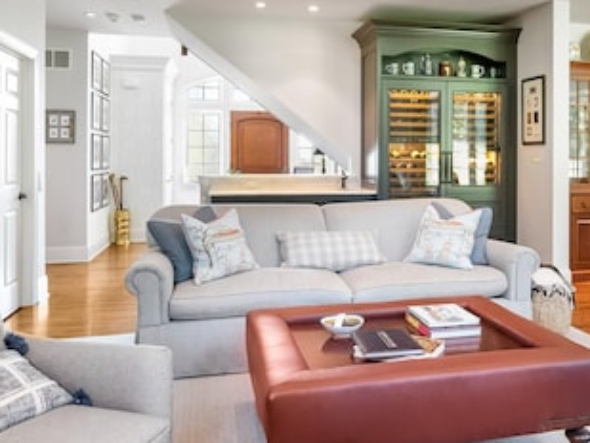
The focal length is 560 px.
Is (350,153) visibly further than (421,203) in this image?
Yes

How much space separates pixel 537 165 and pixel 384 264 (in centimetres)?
237

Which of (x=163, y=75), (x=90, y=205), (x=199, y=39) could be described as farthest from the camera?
(x=163, y=75)

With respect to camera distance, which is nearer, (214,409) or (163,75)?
(214,409)

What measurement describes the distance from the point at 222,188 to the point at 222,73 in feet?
4.21

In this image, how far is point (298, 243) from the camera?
357 centimetres

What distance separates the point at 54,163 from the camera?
21.5 ft

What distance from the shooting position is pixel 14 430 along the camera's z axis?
1.63 m

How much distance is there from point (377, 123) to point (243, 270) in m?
2.57

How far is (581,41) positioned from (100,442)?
18.8ft

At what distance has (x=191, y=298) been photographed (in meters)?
3.07

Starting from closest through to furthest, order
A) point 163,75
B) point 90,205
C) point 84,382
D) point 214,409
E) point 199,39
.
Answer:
point 84,382 < point 214,409 < point 199,39 < point 90,205 < point 163,75

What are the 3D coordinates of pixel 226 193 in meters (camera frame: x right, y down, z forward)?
(-0.60, -0.27, 5.17)

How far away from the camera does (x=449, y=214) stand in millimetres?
3744

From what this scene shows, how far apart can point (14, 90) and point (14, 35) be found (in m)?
0.45

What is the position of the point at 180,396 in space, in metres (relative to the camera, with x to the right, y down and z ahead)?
(-0.53, 0.83, 2.91)

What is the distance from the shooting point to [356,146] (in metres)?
5.98

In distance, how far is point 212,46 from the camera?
5668 mm

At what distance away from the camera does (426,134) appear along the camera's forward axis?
545 centimetres

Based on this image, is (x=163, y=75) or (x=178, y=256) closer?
(x=178, y=256)

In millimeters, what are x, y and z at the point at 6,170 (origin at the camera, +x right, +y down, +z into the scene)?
(-2069, -391, 4342)

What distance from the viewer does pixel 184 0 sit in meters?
5.00

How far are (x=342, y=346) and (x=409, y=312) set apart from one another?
41 cm
